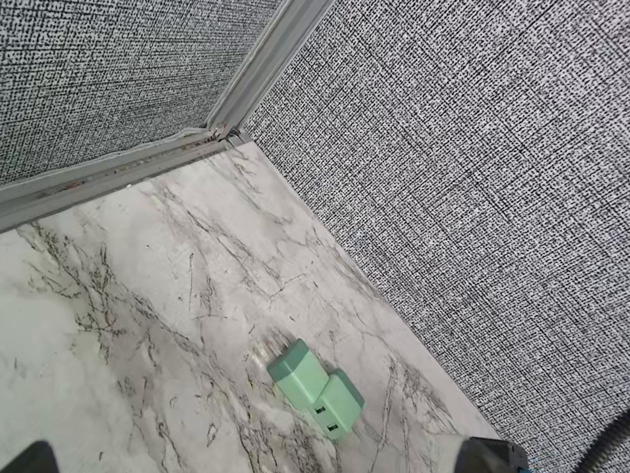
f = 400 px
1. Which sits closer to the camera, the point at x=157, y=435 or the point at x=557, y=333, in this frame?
The point at x=157, y=435
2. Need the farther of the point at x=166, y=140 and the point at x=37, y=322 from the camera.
The point at x=166, y=140
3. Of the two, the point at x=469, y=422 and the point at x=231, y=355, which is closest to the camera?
The point at x=231, y=355
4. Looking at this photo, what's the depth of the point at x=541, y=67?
483 millimeters
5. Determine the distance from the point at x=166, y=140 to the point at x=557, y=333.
547 millimeters
